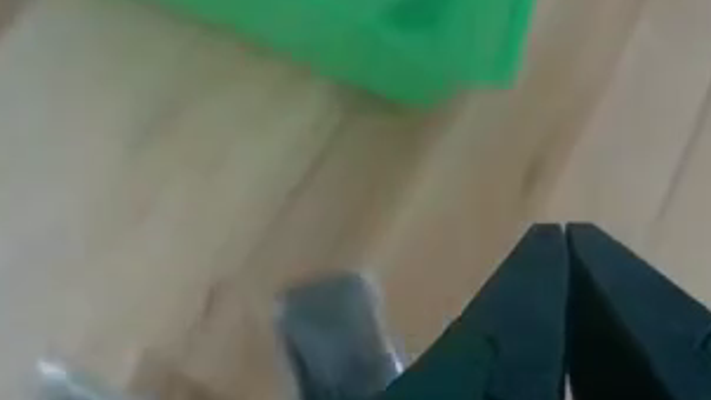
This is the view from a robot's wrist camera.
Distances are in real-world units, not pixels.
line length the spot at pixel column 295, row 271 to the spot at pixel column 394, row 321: 0.035 m
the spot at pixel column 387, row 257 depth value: 0.258 m
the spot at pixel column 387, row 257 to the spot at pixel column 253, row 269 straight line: 0.043 m
